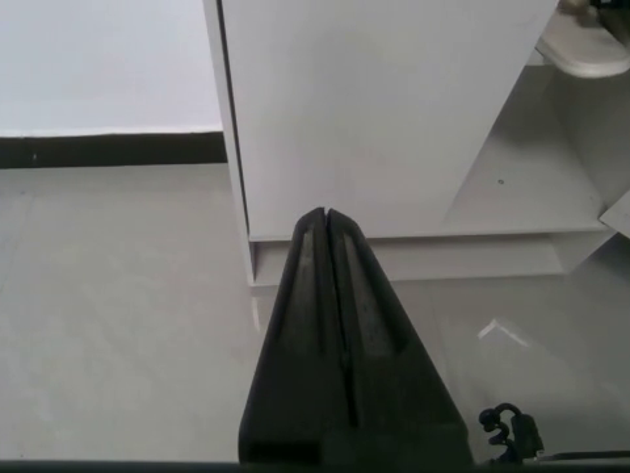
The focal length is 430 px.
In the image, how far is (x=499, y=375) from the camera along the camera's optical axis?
1.572 ft

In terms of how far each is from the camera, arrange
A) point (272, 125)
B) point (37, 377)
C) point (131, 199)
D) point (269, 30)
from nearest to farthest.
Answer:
point (269, 30) < point (272, 125) < point (37, 377) < point (131, 199)

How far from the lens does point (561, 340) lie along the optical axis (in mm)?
506

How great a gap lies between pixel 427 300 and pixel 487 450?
6.61 inches

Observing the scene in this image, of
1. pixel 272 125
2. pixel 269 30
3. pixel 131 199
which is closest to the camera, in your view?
pixel 269 30

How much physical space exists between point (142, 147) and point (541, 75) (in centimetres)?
52.0

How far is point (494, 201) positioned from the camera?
0.462 m

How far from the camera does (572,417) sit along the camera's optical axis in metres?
0.460

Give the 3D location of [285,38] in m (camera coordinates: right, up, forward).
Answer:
(-0.019, 0.119, 0.259)

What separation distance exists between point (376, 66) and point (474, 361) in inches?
13.77

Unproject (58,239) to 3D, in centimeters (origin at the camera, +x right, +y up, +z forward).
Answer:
(-32.8, -0.4, 52.6)

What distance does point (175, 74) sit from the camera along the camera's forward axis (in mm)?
497

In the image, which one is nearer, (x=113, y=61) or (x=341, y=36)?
(x=341, y=36)

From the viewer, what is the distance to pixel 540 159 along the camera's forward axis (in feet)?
1.617

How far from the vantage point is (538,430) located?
0.447m

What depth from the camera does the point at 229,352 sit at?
1.538 ft

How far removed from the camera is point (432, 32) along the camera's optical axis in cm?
26.7

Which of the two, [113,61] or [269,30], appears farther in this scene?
[113,61]

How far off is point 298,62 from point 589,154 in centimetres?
36.6

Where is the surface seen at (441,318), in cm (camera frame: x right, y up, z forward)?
(14.7, -9.6, 51.0)

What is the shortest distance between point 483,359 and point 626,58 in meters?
0.316

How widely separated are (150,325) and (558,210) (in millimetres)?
459

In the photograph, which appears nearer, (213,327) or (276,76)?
(276,76)
